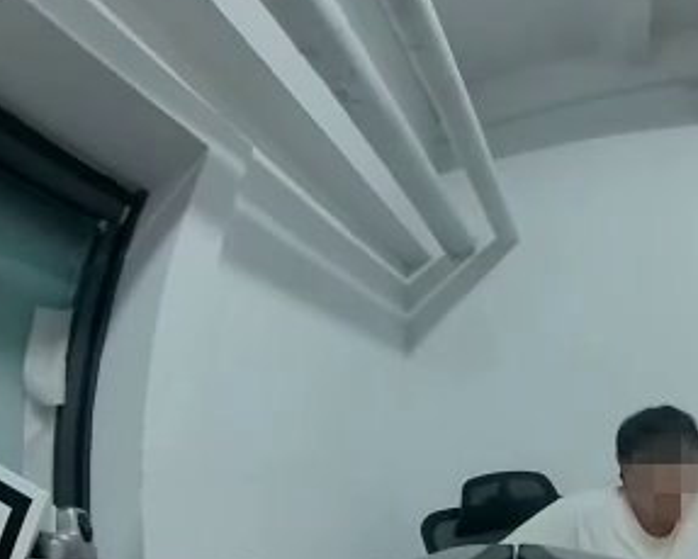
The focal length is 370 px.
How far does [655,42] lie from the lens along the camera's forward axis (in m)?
1.62

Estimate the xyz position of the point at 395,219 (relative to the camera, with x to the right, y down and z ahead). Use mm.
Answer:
(166, -227, 1449)

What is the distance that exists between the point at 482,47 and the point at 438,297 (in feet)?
5.34

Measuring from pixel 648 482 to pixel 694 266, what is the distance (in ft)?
3.08

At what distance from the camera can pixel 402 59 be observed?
7.163ft

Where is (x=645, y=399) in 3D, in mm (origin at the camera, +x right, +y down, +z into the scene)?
(930, 365, 872)

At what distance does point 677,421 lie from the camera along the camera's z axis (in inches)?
20.24

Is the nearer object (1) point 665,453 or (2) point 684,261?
(1) point 665,453

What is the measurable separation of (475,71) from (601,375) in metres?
2.05

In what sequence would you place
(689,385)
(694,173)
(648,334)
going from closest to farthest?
(689,385) → (648,334) → (694,173)

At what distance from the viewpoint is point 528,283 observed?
1.32 metres

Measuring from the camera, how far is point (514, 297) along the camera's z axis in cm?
132.9

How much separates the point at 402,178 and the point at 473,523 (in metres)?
1.09

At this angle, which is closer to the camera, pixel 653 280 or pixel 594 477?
pixel 594 477

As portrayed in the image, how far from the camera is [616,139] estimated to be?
1383mm

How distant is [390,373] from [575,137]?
151.8cm

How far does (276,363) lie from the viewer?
98.5cm

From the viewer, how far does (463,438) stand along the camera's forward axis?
121.1cm

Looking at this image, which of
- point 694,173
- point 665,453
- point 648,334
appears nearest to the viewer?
point 665,453

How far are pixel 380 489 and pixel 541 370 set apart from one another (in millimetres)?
702

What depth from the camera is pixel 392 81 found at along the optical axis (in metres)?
2.20

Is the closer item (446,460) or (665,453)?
(665,453)

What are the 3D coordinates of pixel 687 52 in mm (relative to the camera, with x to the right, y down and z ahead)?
(1738, -1523, 1476)
